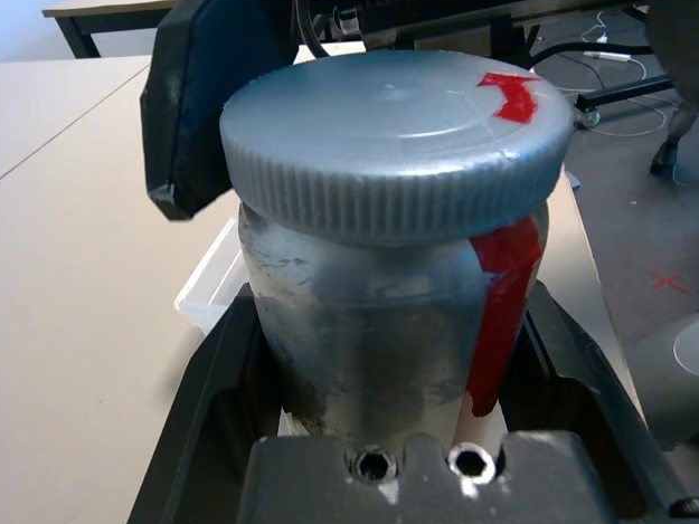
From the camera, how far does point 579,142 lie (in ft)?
5.310

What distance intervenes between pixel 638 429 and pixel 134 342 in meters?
0.288

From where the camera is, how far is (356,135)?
0.066 m

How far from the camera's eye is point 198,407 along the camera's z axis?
3.19 inches

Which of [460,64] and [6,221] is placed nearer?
[460,64]

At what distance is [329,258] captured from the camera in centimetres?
7.0

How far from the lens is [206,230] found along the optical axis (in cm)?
37.5

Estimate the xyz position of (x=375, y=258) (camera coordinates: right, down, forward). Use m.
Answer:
(0.004, -0.001, 0.068)

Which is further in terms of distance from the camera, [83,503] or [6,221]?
[6,221]

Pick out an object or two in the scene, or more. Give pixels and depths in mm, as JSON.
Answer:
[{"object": "bottle", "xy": [384, 317], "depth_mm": 73}]

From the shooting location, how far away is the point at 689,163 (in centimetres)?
146.1

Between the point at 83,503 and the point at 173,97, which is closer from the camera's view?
the point at 173,97

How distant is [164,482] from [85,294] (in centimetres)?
30.5

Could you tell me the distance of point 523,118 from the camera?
6.8 cm

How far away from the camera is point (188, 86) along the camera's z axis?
3.04 inches

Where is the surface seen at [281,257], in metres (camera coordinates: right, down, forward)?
(-0.011, -0.001, 0.074)

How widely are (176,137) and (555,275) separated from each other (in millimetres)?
276
